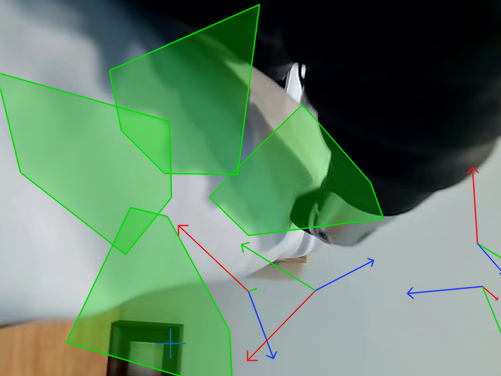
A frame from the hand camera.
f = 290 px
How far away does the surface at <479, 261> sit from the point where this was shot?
roughly 60.4 cm
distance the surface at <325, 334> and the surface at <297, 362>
roughly 8.9 cm
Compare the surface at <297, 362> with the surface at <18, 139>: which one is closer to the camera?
the surface at <18, 139>
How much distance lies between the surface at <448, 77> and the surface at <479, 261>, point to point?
roughly 72.9 cm
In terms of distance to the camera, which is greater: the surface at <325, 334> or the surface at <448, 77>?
the surface at <325, 334>
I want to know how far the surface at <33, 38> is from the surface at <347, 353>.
roughly 70.2 cm
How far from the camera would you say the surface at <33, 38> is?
roughly 8.1 cm
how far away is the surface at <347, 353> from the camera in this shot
roughly 59.5 cm
